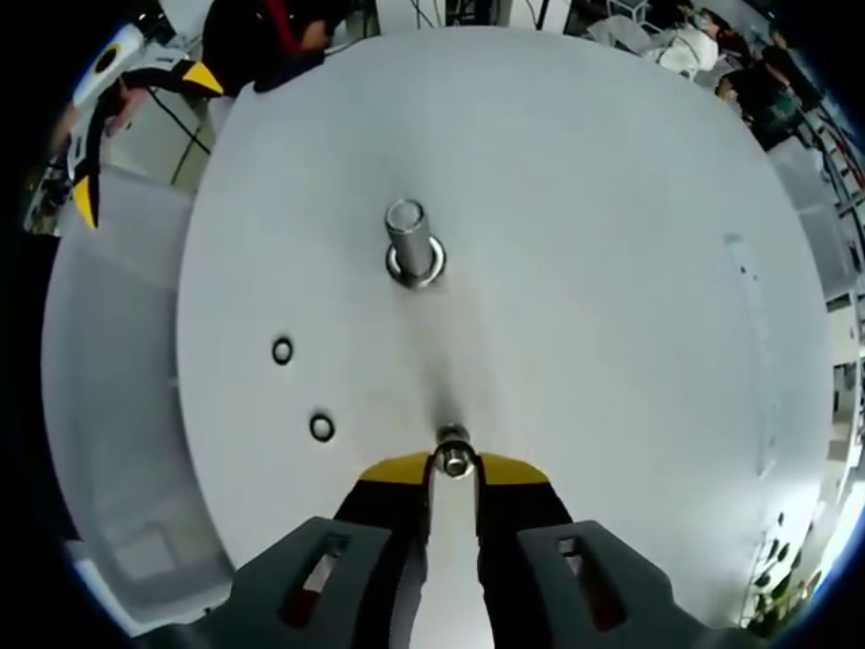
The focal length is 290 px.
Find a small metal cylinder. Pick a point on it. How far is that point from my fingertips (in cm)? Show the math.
Where the fingertips would meet: at (450, 462), depth ≈ 12.5 cm
Small metal cylinder: at (407, 223), depth ≈ 11.6 cm
Forward = object depth − fingertip depth = 11.6 − 12.5 = -0.9 cm
Right of the fingertips ≈ -1.9 cm
Down from the fingertips ≈ -10.7 cm
Distance = √(forward² + right² + down²) = √((-0.9)² + (-1.9)² + (-10.7)²) = 10.9 cm
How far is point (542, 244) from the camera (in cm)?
18.3
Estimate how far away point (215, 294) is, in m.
0.18
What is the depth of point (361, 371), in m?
0.17
